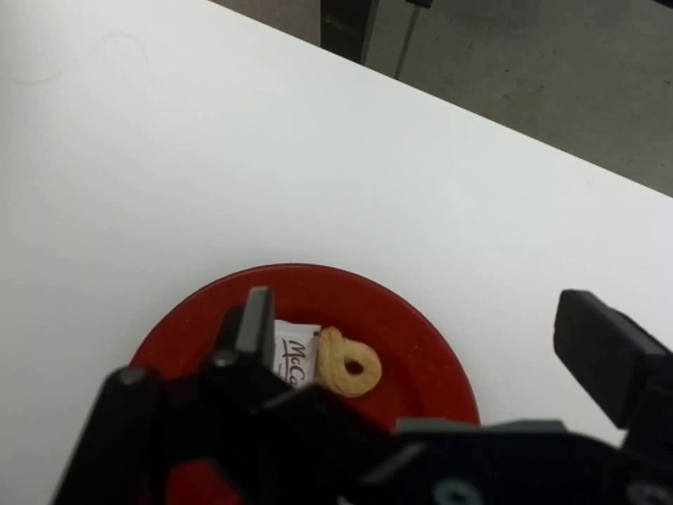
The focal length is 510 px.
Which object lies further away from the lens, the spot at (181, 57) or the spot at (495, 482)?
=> The spot at (181, 57) is more distant.
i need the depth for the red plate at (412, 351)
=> 0.370 m from the camera.
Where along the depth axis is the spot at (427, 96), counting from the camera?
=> Roughly 0.390 m from the viewpoint.
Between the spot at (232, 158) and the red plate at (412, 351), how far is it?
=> Looks like 0.196 m.
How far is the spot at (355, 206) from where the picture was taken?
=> Somewhere near 0.390 m.
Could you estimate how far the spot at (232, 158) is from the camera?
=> That's 0.389 m.
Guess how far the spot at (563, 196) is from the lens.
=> 0.391 m or so.
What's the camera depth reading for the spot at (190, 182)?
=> Estimated at 0.389 m.
